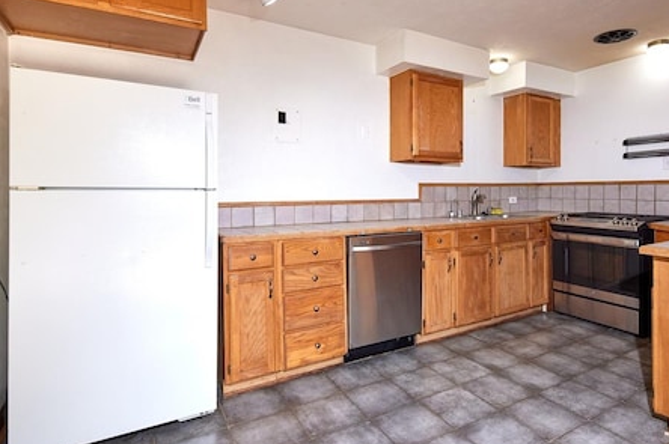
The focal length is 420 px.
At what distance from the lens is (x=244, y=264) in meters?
2.53

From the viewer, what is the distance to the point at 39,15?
2.31 m

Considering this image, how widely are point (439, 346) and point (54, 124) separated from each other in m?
2.66

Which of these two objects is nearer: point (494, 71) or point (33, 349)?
point (33, 349)

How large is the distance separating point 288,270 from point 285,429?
911 millimetres

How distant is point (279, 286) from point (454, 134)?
6.98 feet

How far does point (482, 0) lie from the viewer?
2.71 metres

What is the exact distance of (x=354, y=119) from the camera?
355 cm

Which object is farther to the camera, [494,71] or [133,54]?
[494,71]

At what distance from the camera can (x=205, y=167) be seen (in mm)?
2221

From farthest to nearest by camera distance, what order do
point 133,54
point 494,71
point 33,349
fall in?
point 494,71 → point 133,54 → point 33,349

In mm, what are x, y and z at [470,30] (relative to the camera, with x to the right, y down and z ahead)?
(1077, -1494, 3207)

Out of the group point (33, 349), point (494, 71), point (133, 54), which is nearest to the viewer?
point (33, 349)

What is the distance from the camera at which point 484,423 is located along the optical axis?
79.3 inches

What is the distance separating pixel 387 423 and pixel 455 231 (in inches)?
65.1

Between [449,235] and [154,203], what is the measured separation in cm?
209

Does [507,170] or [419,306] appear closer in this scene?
[419,306]

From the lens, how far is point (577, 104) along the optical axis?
4.24m

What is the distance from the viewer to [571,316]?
3.58 metres

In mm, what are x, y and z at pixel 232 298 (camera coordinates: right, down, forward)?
(-571, 447, 2503)

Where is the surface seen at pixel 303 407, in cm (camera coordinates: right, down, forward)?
(-16, 102, 232)

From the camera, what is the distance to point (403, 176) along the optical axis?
379 cm

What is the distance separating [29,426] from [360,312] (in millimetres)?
1767
